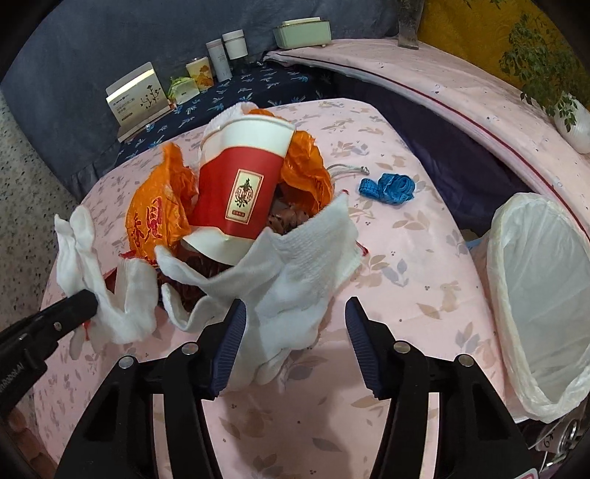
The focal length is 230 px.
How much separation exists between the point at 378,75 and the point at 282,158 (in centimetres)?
40.6

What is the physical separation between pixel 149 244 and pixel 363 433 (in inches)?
7.90

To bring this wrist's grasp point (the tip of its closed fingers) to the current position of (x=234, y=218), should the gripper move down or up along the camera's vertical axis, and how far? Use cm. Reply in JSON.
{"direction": "up", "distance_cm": 5.1}

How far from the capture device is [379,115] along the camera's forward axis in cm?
30.3

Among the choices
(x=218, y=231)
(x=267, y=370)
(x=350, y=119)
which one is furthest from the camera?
(x=350, y=119)

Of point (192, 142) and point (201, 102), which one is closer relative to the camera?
point (192, 142)

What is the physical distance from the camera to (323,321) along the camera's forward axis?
0.154 metres

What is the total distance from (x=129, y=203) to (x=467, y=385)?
0.397 metres

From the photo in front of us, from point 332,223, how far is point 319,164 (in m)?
0.055

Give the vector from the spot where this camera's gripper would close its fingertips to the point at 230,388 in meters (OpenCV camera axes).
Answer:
(-0.047, 0.060, 0.001)

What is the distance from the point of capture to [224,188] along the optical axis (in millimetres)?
116

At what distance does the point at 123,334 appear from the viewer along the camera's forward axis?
0.376 ft

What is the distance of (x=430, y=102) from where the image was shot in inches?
10.88

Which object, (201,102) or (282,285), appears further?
(201,102)

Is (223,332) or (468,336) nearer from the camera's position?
(223,332)

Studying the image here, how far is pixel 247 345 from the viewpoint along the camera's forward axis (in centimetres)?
12.0

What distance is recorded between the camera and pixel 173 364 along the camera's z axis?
63 mm

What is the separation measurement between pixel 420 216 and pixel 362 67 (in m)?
0.409

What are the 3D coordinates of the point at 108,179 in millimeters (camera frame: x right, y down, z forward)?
(-432, -158, 376)

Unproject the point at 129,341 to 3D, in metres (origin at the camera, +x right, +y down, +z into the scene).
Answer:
(-0.119, 0.067, 0.121)

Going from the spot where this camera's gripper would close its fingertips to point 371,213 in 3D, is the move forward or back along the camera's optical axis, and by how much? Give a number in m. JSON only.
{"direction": "forward", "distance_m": 0.067}

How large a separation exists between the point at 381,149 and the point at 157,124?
676 mm

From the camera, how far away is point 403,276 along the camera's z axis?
15.9 cm

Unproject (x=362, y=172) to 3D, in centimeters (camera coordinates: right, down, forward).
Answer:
(6.9, -7.9, 22.4)

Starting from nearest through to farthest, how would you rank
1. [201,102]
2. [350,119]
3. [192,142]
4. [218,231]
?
[218,231] → [350,119] → [192,142] → [201,102]

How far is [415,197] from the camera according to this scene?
0.194 metres

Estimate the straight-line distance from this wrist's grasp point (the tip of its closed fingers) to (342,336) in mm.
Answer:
41
